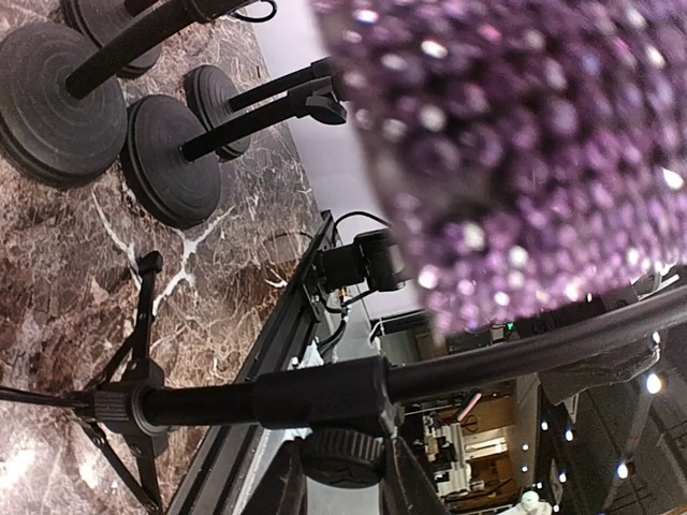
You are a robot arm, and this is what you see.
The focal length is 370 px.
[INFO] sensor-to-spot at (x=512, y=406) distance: 3178 millimeters.
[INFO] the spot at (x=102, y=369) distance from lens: 168 millimeters.
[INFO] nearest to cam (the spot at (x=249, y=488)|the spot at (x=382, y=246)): The spot at (x=249, y=488).
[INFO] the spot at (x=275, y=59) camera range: 657 millimeters.
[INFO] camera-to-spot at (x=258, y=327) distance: 355 millimeters.
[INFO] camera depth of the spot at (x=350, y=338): 658 millimeters.
